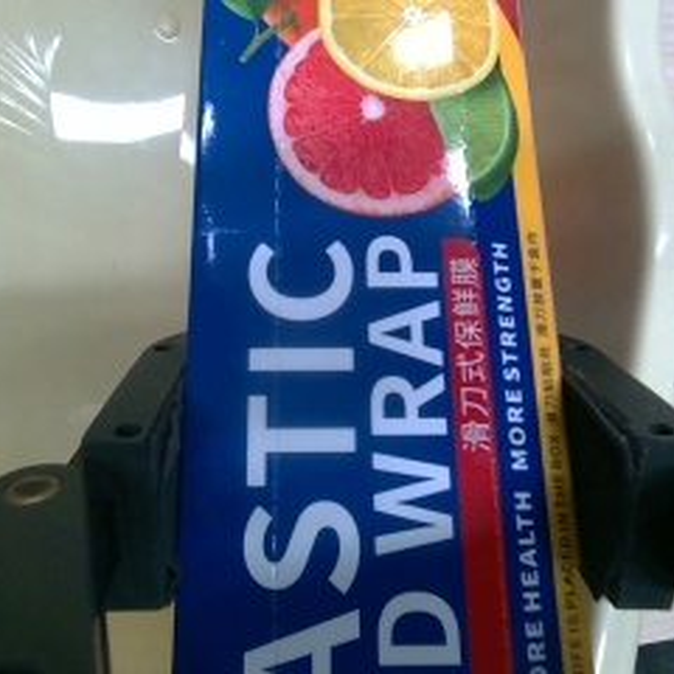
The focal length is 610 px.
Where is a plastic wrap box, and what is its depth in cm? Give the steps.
Location: (360, 422)
Endpoints: (189, 337), (557, 337)
Size in pixels = 557 - 189 = 368 px
True size ~ 5.0 cm
Depth = focal length * true size / size in pixels = 610 * 5.0 / 368 = 8.3 cm
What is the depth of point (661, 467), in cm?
7.0
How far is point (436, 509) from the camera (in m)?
0.079
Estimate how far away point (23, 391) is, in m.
0.224
